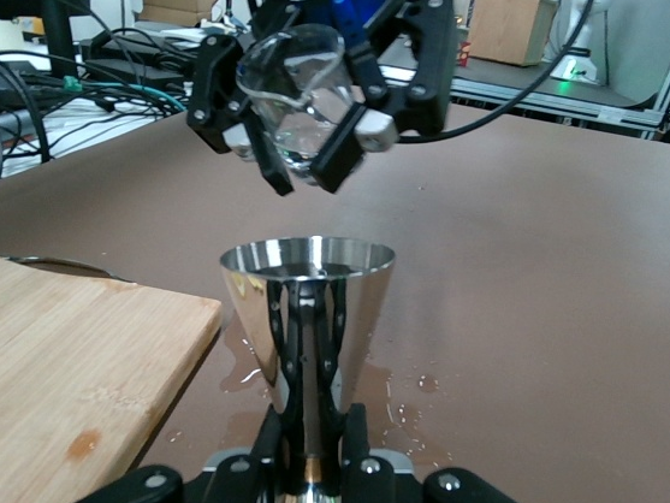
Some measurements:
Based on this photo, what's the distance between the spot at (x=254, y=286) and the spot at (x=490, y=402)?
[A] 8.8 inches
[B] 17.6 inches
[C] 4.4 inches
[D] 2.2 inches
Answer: A
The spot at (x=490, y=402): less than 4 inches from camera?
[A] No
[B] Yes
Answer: A
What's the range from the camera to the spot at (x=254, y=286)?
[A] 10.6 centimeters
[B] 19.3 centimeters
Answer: A
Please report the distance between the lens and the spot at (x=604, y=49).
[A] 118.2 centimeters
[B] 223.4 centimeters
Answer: B
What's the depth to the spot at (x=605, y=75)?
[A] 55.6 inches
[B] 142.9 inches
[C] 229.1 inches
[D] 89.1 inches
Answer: D
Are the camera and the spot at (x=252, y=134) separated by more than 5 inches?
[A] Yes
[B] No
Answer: A
